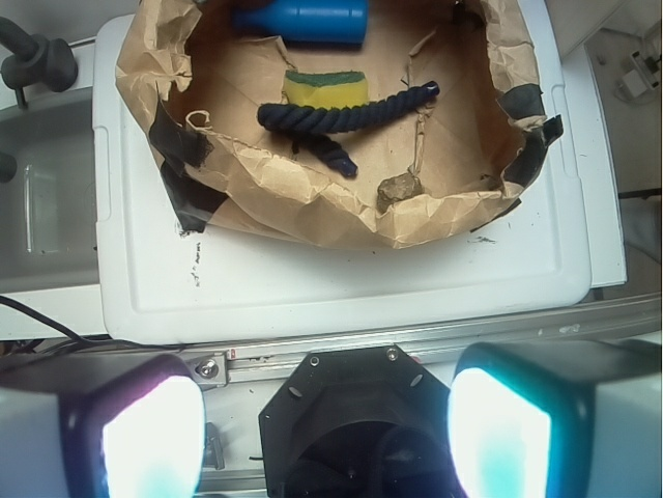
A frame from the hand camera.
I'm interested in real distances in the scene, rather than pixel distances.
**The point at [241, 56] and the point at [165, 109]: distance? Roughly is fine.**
I'd say 0.14 m.

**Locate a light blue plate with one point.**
I don't see a light blue plate.

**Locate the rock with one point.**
[399, 189]

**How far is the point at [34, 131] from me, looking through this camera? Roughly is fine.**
0.31 m.

